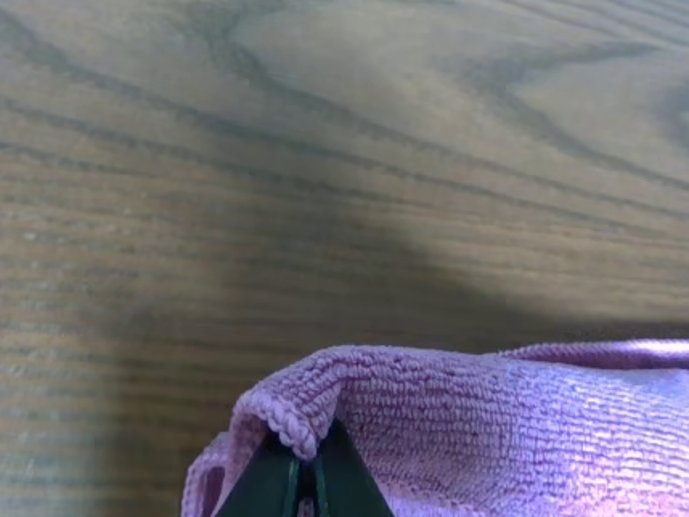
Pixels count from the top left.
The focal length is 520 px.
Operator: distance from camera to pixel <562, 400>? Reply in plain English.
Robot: Pixel <562, 400> sits 13.1cm from the camera.
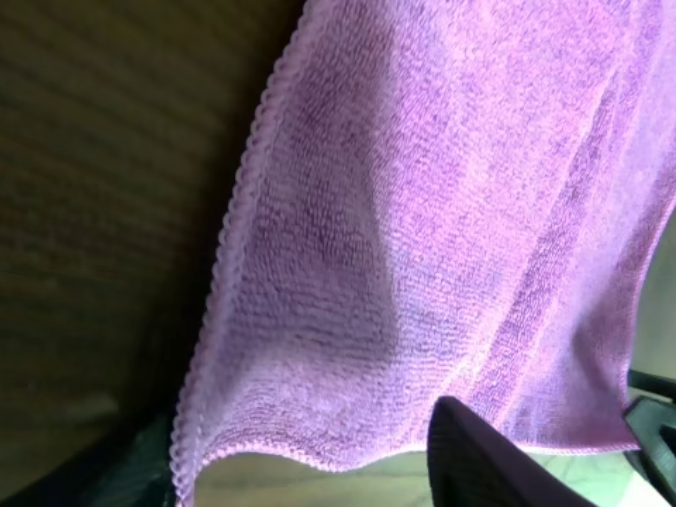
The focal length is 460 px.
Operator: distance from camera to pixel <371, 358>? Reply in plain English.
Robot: Pixel <371, 358> sits 12.5cm from the camera.
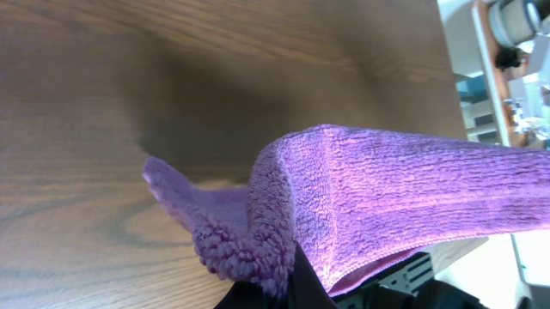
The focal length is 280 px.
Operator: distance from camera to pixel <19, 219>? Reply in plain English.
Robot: Pixel <19, 219> sits 25.1cm from the camera.
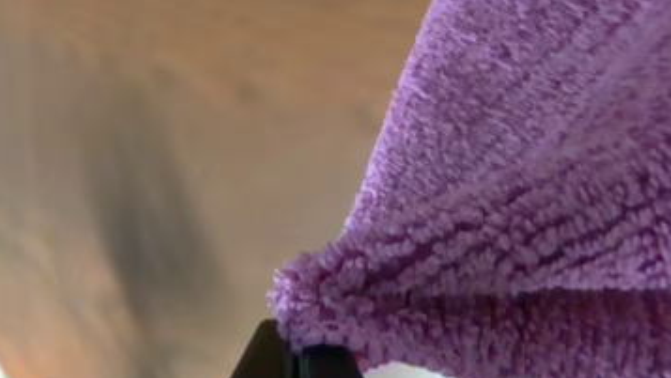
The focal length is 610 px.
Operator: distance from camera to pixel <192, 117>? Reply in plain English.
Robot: Pixel <192, 117> sits 36.9cm from the camera.
